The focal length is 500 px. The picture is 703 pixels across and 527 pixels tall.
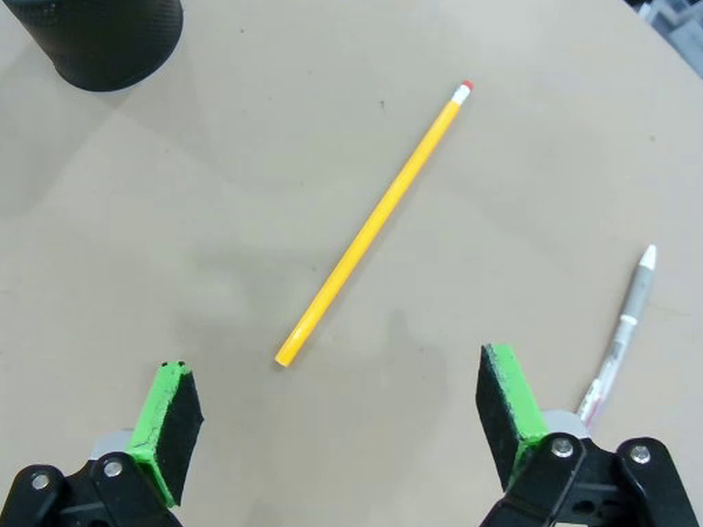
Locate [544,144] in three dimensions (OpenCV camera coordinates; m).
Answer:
(0.116, -0.070, 0.276)

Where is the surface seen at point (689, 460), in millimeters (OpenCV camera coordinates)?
(252, 147, 287)

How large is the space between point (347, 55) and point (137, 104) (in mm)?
117

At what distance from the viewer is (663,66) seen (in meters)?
0.303

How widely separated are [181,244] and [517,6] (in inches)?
9.98

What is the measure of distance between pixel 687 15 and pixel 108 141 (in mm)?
1991

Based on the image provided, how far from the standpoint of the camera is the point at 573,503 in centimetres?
8.5

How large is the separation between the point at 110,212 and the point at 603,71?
31.8 cm

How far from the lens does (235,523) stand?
0.231 metres

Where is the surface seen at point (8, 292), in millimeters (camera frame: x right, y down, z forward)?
(-179, 16, 216)

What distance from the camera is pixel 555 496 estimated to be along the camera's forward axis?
0.076 metres

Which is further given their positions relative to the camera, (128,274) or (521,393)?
(128,274)

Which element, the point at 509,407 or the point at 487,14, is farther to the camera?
the point at 487,14

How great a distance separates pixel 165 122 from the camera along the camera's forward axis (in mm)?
238

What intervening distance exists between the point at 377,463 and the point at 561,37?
286 mm

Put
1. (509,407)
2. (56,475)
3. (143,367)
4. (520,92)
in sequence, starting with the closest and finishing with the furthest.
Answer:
(56,475) → (509,407) → (143,367) → (520,92)

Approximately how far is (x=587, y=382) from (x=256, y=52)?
0.885 feet

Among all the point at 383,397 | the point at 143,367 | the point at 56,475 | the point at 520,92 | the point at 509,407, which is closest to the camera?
the point at 56,475

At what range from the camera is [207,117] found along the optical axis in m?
0.242

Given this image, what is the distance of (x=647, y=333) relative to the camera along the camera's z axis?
283 mm

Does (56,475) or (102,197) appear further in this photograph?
(102,197)

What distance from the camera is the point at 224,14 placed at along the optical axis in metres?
0.247

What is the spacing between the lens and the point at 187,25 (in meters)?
0.243
